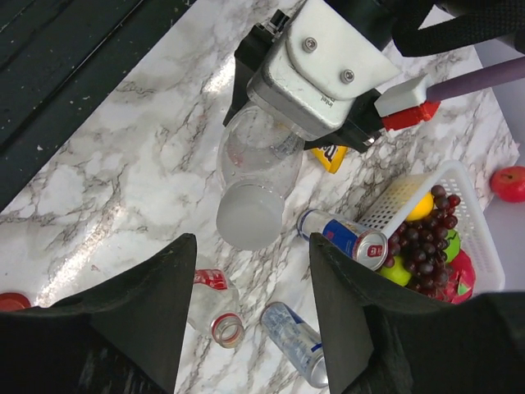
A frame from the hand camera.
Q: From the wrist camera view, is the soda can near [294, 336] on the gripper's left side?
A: no
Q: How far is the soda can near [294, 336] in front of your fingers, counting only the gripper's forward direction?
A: Something like 5.2 centimetres.
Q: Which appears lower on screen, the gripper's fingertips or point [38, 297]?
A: In the photo, point [38, 297] appears lower than the gripper's fingertips.
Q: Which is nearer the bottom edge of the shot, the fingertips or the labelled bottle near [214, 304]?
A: The labelled bottle near [214, 304] is nearer the bottom of the shot than the fingertips.
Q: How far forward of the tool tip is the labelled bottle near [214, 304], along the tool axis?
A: Still 4.4 centimetres.
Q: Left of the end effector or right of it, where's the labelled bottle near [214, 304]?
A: I'd say left.
